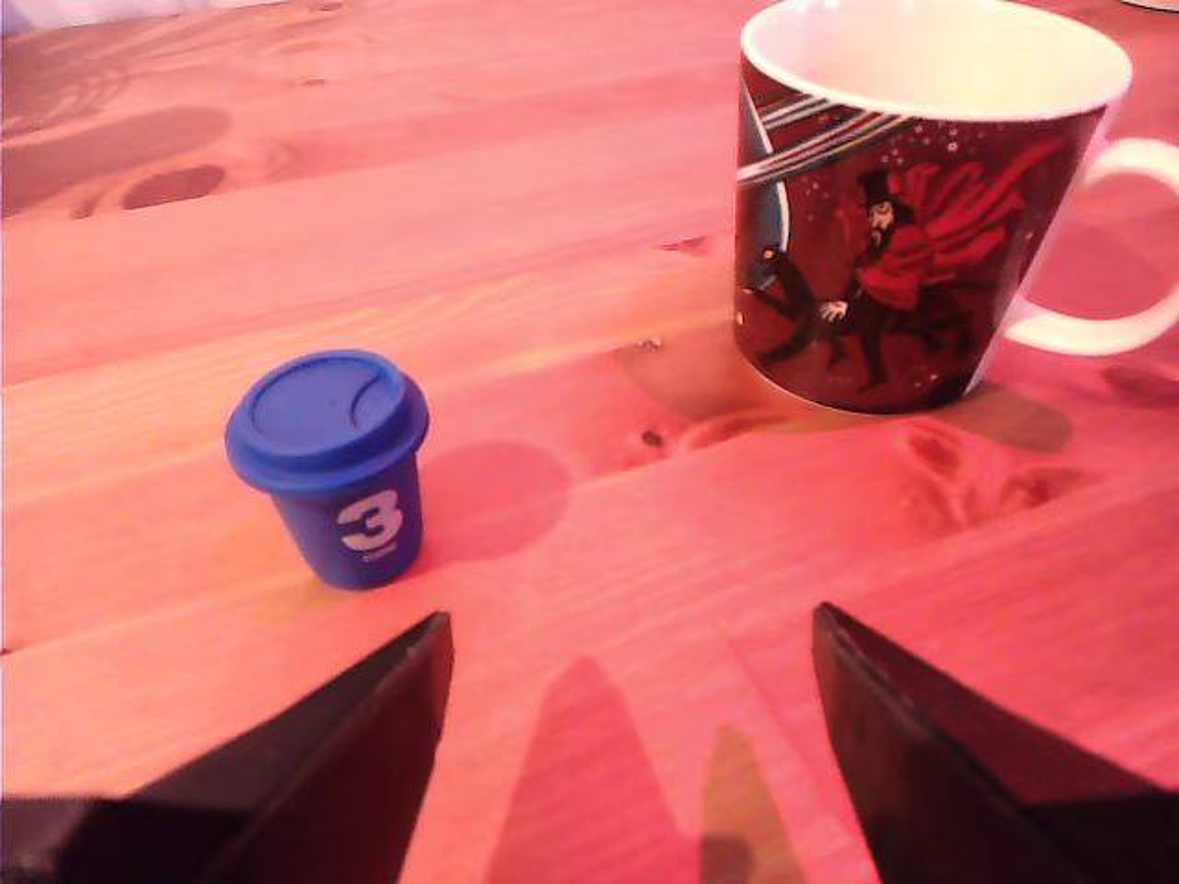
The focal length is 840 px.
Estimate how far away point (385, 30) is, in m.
0.439
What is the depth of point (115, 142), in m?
0.339
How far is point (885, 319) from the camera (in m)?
0.190
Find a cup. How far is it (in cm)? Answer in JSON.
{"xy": [325, 433], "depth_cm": 14.7}
